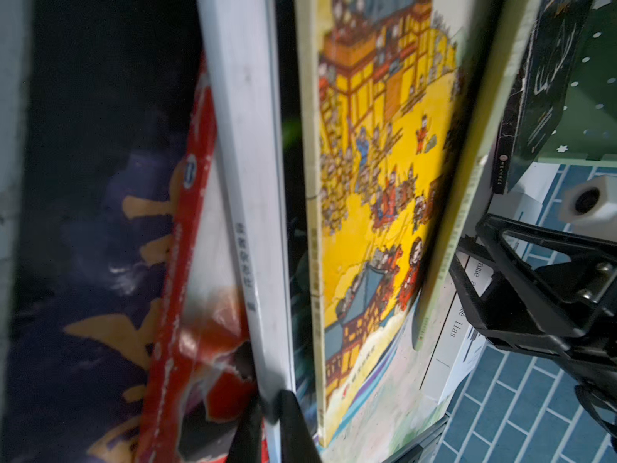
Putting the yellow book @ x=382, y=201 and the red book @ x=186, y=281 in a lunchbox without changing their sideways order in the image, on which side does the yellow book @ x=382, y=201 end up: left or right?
right
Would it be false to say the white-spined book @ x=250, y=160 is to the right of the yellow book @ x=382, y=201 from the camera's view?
yes
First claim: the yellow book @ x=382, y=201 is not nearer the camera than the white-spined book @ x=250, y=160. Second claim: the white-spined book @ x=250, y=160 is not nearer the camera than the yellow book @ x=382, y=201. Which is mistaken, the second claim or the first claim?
the second claim
